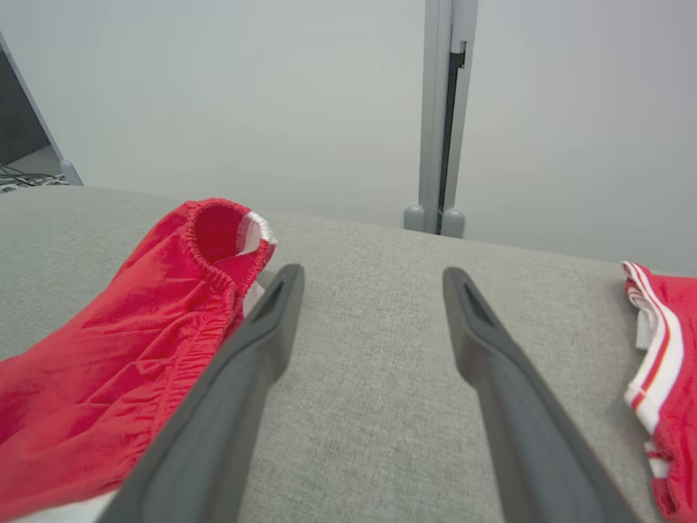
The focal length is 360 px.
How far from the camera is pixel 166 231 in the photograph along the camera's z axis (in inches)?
9.10

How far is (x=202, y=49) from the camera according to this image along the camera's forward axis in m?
0.623

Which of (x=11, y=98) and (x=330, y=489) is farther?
(x=11, y=98)

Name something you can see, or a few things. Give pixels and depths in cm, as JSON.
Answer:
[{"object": "garment", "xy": [133, 327], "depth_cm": 18.5}]

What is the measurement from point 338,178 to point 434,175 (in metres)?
0.180

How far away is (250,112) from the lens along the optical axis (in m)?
0.659

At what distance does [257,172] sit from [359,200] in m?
0.226

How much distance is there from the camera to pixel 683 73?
0.379 m

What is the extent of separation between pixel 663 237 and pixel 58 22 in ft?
3.851

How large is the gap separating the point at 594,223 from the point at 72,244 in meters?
0.681

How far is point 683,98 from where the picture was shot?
392 mm

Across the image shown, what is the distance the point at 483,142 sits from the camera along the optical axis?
1.724 feet

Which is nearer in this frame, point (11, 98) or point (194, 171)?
point (194, 171)

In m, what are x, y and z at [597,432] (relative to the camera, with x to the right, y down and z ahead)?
(0.129, 0.089, 0.171)

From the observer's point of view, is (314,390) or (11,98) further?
(11,98)

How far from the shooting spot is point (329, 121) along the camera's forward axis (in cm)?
60.3

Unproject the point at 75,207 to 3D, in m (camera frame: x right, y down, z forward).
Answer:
(-0.343, -0.068, 0.463)

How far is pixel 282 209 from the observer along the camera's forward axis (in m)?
0.766
